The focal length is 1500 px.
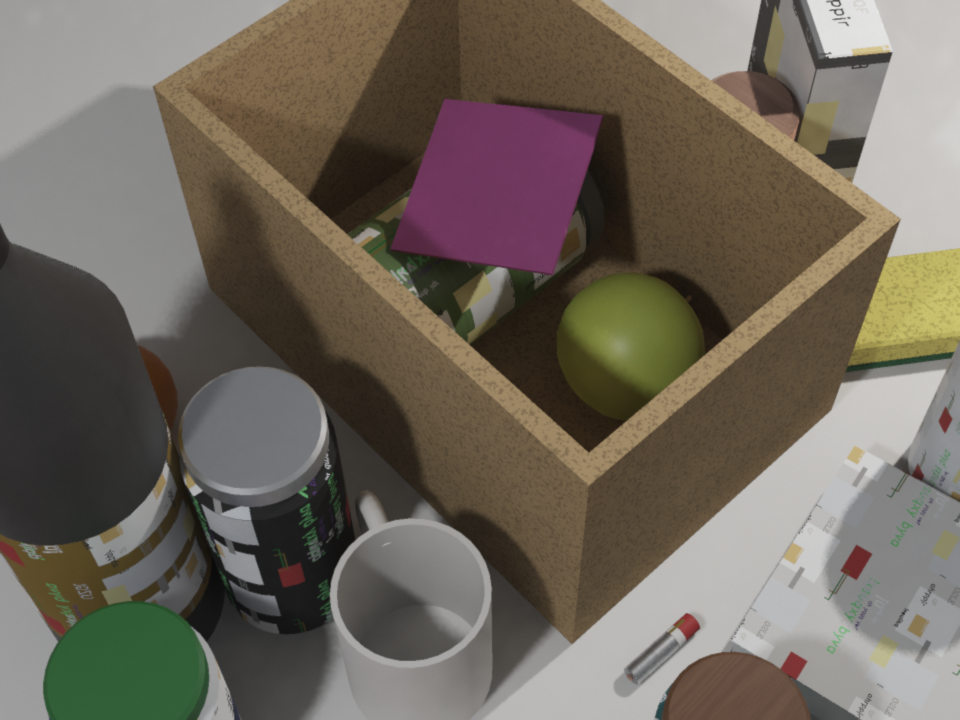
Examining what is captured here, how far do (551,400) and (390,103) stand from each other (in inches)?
7.72

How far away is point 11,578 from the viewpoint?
0.775 m

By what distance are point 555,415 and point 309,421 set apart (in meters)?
0.208

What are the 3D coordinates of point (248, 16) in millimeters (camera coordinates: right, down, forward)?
(-153, -227, 992)

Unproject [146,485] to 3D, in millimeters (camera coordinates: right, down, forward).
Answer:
(-138, 52, 619)

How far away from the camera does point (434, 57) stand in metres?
0.864

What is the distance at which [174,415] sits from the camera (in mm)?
794

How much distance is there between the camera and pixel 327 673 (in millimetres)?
745

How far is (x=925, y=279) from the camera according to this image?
838mm

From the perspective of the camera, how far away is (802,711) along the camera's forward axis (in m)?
0.615

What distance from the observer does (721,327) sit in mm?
839

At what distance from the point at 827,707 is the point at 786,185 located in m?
0.249

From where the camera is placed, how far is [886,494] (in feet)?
2.493

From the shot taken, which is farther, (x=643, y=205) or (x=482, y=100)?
(x=482, y=100)

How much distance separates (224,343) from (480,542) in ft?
0.648

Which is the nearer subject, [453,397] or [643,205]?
[453,397]

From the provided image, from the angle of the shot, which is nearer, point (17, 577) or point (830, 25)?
point (17, 577)
